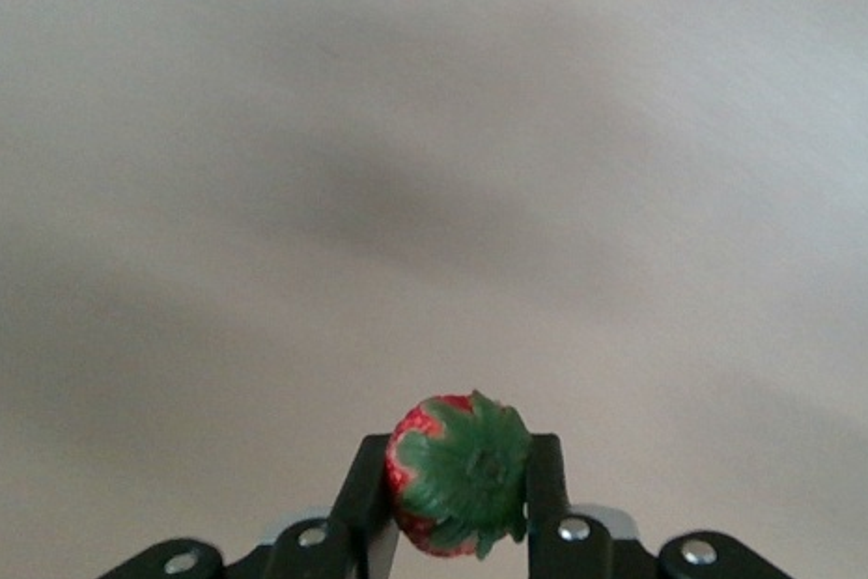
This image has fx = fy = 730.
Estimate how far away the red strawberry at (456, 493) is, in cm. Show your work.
Physical size ~ 3.0 cm
Opposite edges: (453, 556), (461, 397)
Apparent size = sqrt((461 - 453)**2 + (556 - 397)**2) = 159 px
Distance = focal length * physical size / apparent size = 730 * 3.0 / 159 = 13.8 cm
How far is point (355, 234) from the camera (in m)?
0.296
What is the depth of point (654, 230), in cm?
28.0
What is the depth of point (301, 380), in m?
0.313
